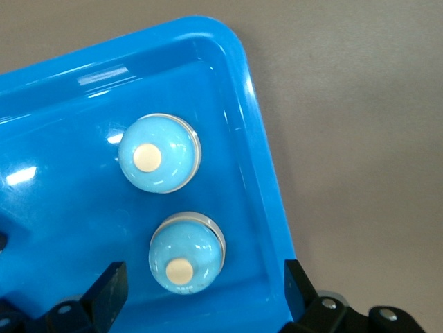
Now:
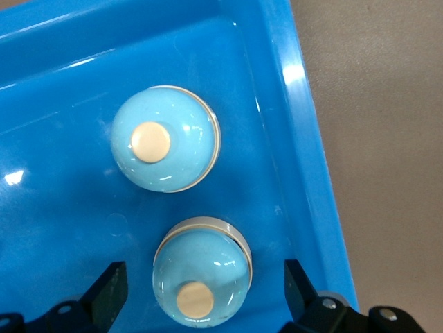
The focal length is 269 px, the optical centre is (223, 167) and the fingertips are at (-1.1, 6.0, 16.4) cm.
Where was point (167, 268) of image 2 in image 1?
[159, 250]
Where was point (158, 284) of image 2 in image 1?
[152, 261]
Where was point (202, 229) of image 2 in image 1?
[186, 220]
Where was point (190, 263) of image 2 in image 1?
[176, 244]
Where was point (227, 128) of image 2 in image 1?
[206, 142]
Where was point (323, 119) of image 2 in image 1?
[278, 138]
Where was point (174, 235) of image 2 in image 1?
[165, 225]
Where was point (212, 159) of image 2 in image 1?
[194, 167]
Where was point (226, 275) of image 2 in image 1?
[203, 255]
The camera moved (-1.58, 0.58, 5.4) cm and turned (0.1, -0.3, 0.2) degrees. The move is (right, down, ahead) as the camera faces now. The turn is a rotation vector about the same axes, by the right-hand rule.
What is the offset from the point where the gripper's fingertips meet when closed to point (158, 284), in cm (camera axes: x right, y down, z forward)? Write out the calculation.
Match in image 1: (152, 261)
Lens distortion: small
With the camera's turn undone = (152, 261) rotated by (-0.1, 0.3, -0.2) degrees = (154, 262)
Disparity in y = 262 - 284 = -22 px
Pixels from centre = 262 - 167 = 95 px
Depth = (focal length · move down - pixels from centre · move ahead) / disparity = (269 · 0.58 - 95 · 5.4) / (-22) = (156.02 - 513) / (-22) = -356.98 / (-22) = 16.2 cm
Right of the camera = (x - centre x) · depth / focal length = (158 - 223) · 16.2 / 269 = -3.9 cm
Down from the camera = (y - centre y) · depth / focal length = (284 - 167) · 16.2 / 269 = 7.0 cm
Offset = (right, down, depth) - fingertips = (-3.9, 7.0, 16.2) - (-1.1, 6.0, 16.4) = (-2.8, 1.0, -0.2) cm
Between the fingers? maybe
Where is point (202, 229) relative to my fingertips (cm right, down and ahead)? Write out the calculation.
Match in image 1: (186, 220)
Lens distortion: small
With the camera's turn undone = (186, 220) rotated by (-0.1, 0.3, -0.2) degrees = (188, 221)
Disparity in x = 188 - 202 = -14 px
Pixels from centre = 188 - 223 = -35 px
Depth = (focal length · move right - pixels from centre · move ahead) / disparity = (269 · (-1.58) - (-35) · 5.4) / (-14) = (-425.02 - (-189)) / (-14) = -236.02 / (-14) = 16.9 cm
Right of the camera = (x - centre x) · depth / focal length = (202 - 223) · 16.9 / 269 = -1.3 cm
Down from the camera = (y - centre y) · depth / focal length = (229 - 167) · 16.9 / 269 = 3.9 cm
Offset = (right, down, depth) - fingertips = (-1.3, 3.9, 16.9) - (-1.1, 6.0, 16.4) = (-0.2, -2.1, 0.5) cm
Between the fingers? no
